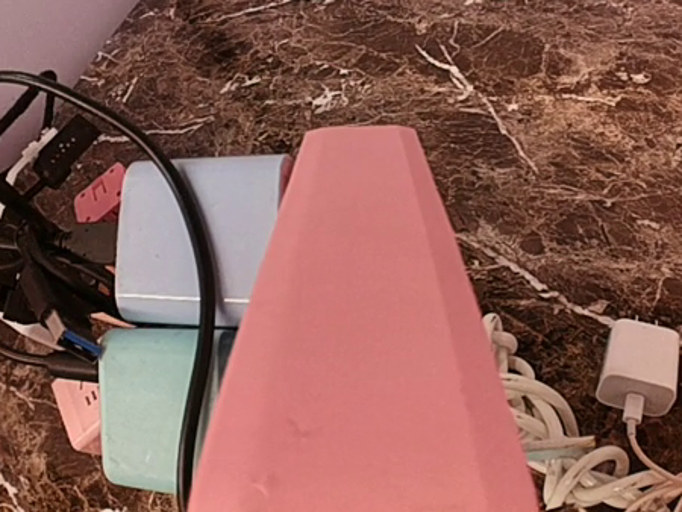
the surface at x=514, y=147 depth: 354 millimetres
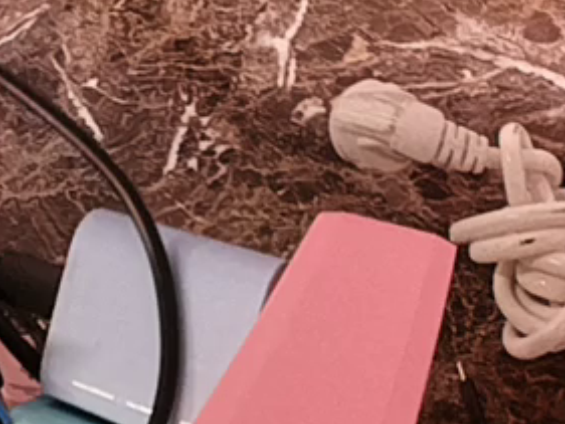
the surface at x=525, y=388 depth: 237 millimetres
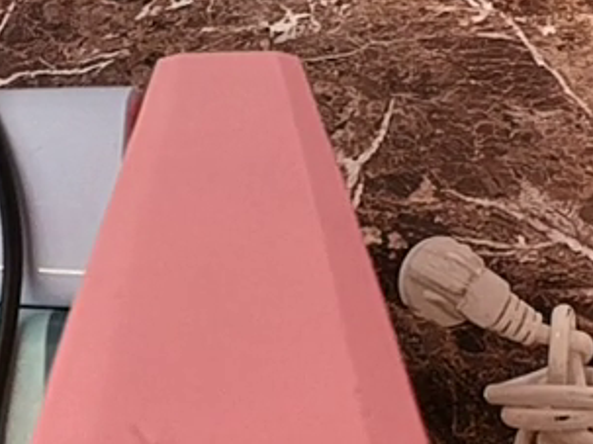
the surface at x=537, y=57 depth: 345 millimetres
